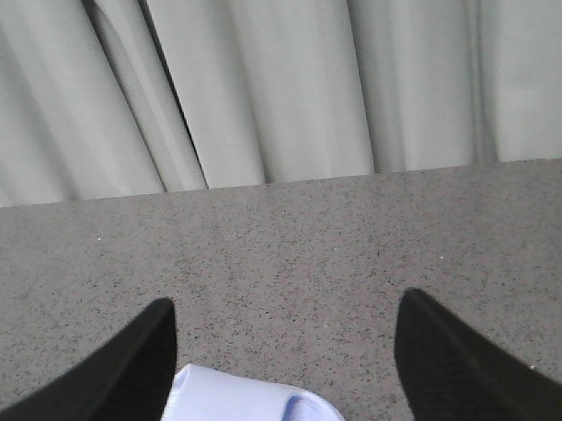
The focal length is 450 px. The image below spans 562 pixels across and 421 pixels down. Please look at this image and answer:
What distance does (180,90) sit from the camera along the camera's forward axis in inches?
25.19

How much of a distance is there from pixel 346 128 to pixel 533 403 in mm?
592

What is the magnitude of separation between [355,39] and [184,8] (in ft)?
0.737

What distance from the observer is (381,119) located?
2.091 feet

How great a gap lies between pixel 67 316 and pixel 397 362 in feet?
1.605

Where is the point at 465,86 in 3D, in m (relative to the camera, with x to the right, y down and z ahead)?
(0.244, -0.164, 0.593)

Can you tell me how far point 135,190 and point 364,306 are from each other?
1.527ft

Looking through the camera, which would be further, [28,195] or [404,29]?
[28,195]

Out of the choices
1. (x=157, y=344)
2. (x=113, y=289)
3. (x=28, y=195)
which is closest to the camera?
(x=157, y=344)

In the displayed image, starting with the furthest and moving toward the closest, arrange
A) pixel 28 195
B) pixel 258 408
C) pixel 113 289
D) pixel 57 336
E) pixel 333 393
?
1. pixel 28 195
2. pixel 113 289
3. pixel 57 336
4. pixel 333 393
5. pixel 258 408

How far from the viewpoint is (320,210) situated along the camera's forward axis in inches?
23.82

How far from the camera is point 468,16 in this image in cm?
55.3

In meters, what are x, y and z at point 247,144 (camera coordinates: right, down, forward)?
(-0.050, -0.100, 0.681)

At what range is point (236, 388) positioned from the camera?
0.333m

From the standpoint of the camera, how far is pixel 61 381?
78mm

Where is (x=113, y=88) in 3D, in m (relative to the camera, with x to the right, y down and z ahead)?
(-0.247, -0.180, 0.670)

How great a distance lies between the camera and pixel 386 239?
52.4 centimetres

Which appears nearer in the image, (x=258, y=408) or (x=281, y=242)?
(x=258, y=408)

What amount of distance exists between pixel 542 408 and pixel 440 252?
0.444 metres

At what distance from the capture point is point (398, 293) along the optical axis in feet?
1.467

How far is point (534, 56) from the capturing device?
0.551 m

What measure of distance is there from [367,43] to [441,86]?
11.4cm

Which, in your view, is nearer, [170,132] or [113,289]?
[113,289]
